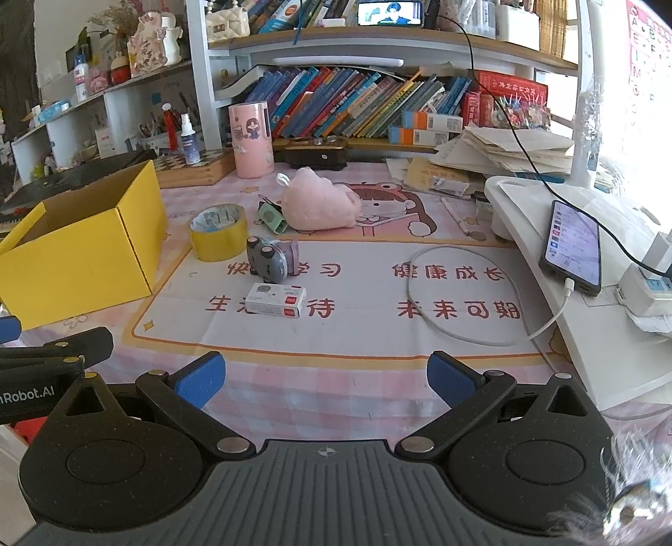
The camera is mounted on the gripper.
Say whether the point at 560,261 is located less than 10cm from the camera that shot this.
No
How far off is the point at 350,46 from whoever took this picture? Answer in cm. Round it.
About 66cm
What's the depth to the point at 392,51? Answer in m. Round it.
About 0.65m
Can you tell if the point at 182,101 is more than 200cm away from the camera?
No
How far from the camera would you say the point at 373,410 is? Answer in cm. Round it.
About 23cm
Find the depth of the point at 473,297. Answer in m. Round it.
About 0.31m
